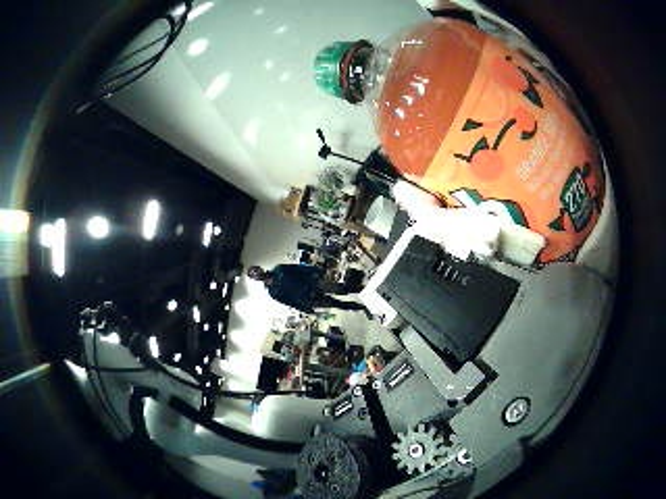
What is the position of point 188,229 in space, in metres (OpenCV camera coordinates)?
(-3.689, -0.425, 3.216)

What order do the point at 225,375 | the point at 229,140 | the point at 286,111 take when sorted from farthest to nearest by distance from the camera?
the point at 225,375 → the point at 229,140 → the point at 286,111

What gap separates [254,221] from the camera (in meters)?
6.197

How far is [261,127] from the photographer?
109.0 centimetres

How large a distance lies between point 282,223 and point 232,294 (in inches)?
155.28

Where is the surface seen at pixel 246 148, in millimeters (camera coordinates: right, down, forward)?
(-1003, -1168, 1569)

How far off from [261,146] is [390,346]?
270.4 centimetres

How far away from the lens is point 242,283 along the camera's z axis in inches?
251.84

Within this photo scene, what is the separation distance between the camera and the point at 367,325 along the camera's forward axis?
7.535 ft

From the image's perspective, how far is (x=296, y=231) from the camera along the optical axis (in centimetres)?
619.8

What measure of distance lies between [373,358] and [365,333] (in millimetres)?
961

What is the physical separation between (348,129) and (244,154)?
162.7 cm

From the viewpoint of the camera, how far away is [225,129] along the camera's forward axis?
3.926ft

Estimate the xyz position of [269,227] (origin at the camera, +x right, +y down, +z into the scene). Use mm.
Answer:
(-2480, -750, 6195)

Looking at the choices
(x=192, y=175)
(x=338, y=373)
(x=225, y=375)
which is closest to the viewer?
(x=338, y=373)

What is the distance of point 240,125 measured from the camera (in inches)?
43.21

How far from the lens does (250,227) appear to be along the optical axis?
6.202 metres

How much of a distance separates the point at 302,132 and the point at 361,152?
47.3 centimetres

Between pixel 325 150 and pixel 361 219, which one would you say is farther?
pixel 361 219

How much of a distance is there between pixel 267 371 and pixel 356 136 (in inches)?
119.37

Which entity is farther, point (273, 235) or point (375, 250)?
point (273, 235)

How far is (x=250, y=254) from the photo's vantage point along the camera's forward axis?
6.226 meters
